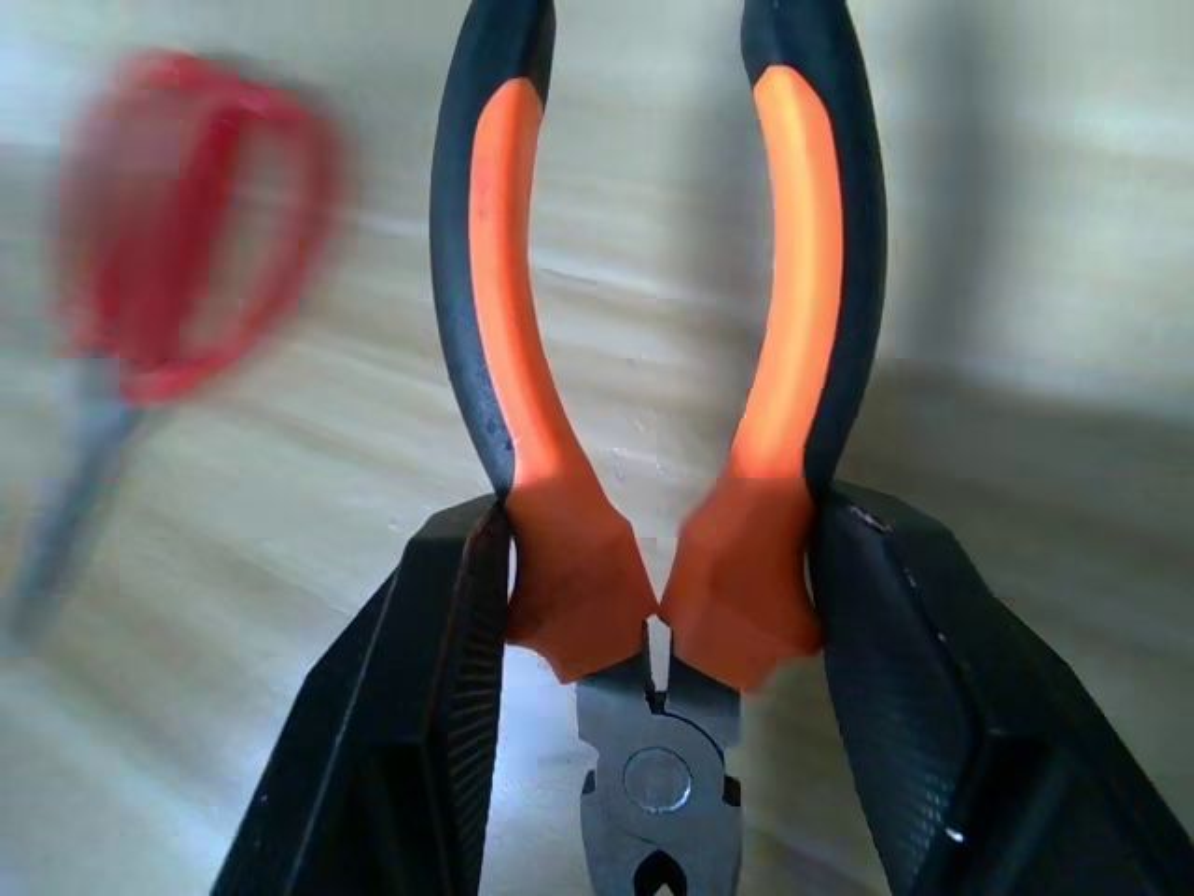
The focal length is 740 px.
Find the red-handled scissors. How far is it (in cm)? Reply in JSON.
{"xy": [142, 350], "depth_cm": 19.9}
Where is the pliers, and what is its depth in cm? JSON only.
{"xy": [661, 816], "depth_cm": 9.2}
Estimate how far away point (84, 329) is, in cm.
21.0
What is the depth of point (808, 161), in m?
0.081
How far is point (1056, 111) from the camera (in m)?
0.116
